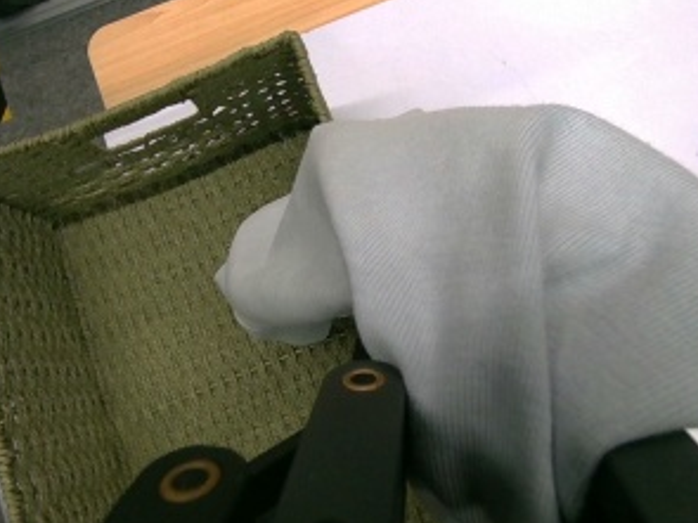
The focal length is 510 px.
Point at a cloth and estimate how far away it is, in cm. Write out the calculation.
Pixel: (590, 315)
Endpoints: (429, 502), (674, 165)
Size in pixels = √((674 - 429)² + (502 - 165)²) = 417 px
Real size ≈ 6.5 cm
Depth = focal length · real size / size in pixels = 510 · 6.5 / 417 = 7.9 cm
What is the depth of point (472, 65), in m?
0.446
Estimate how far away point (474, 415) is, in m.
0.076
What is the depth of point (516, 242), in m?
0.079
